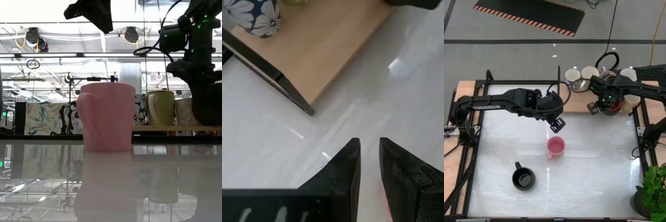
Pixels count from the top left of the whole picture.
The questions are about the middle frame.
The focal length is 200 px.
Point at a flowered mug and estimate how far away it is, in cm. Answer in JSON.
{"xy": [253, 13], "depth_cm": 27.5}
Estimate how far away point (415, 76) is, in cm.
38.3
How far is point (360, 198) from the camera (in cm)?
33.3
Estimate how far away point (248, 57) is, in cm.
19.1
